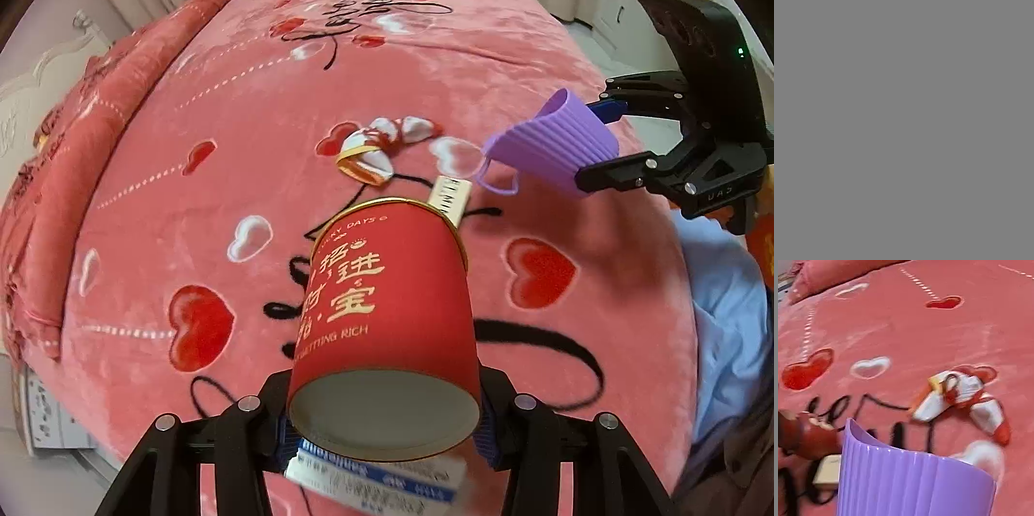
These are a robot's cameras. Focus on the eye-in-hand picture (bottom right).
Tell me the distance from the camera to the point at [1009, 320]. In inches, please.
14.5 in.

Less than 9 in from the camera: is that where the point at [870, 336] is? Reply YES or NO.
NO.

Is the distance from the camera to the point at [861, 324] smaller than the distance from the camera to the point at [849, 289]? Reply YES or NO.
YES.

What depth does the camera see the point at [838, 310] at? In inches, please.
22.3 in.

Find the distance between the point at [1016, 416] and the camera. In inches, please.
9.1 in.

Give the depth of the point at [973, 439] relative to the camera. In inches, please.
8.8 in.

